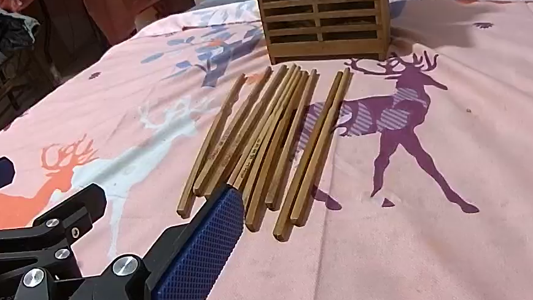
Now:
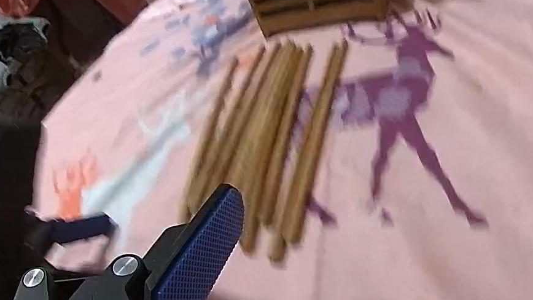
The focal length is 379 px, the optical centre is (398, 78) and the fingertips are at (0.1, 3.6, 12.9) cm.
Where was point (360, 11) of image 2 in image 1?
[363, 48]
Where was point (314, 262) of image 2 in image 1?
[319, 238]
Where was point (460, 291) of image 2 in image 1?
[457, 264]
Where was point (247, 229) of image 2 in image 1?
[254, 211]
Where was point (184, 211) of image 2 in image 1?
[187, 192]
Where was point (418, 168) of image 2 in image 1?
[416, 169]
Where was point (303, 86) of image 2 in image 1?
[309, 102]
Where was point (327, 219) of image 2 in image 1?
[332, 205]
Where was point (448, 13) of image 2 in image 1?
[443, 55]
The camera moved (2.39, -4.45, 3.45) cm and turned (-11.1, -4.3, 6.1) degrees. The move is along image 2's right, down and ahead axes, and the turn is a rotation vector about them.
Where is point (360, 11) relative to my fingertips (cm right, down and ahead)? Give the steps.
In image 1: (363, 48)
Lens distortion: small
Corrected for the turn = (363, 48) rotated by (11.1, 4.3, -6.1) degrees = (384, -25)
Shift in y = -25 - 11 = -36 px
Pixels from centre = -25 - 78 = -103 px
Depth = (focal length × move down - pixels from centre × move ahead) / shift = (379 × (-4.45) - (-103) × 3.45) / (-36) = (-1686.55 - (-355.35)) / (-36) = -1331.2 / (-36) = 37.0 cm
Right of the camera = (x - centre x) × depth / focal length = (360 - 398) × 37.0 / 379 = -3.7 cm
Down from the camera = (y - centre y) × depth / focal length = (11 - 78) × 37.0 / 379 = -6.5 cm
Offset = (right, down, depth) - fingertips = (-3.7, -6.5, 37.0) - (0.1, 3.6, 12.9) = (-3.8, -10.1, 24.1) cm
Would the fingertips close on that exact spot? no
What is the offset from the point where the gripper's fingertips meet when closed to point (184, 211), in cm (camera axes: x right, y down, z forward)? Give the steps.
In image 1: (187, 192)
Lens distortion: noticeable, but triangulation still works here
Corrected for the turn = (187, 192) rotated by (11.1, 4.3, -6.1) degrees = (239, 131)
Shift in y = 131 - 211 = -80 px
Pixels from centre = 131 - 78 = 53 px
Depth = (focal length × move down - pixels from centre × move ahead) / shift = (379 × (-4.45) - 53 × 3.45) / (-80) = (-1686.55 - 182.85) / (-80) = -1869.4 / (-80) = 23.4 cm
Right of the camera ≈ -15.7 cm
Down from the camera ≈ 9.8 cm
Offset = (right, down, depth) - fingertips = (-15.7, 9.8, 23.4) - (0.1, 3.6, 12.9) = (-15.8, 6.2, 10.5) cm
Would the fingertips close on that exact spot? no
